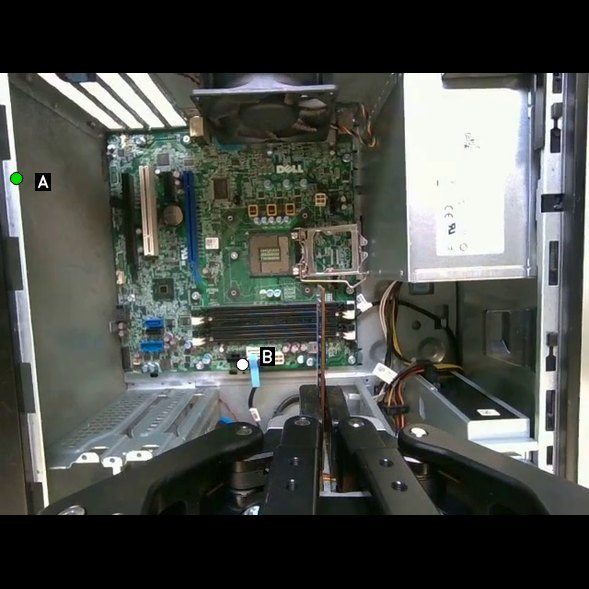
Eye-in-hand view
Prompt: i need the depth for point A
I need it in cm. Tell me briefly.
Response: Approximately 21.3 cm.

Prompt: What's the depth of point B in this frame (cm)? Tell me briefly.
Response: Looks like 37.9 cm.

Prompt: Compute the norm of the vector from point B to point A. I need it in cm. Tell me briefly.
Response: The distance is about 24.3 cm.

